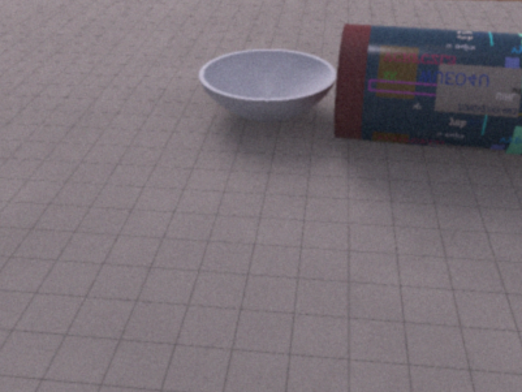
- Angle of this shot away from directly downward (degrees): 57
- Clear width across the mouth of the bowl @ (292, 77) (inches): 3.1
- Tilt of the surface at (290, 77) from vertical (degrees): 47
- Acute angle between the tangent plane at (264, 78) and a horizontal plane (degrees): 40
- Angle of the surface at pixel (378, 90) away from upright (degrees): 17
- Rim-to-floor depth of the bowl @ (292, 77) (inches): 1.0
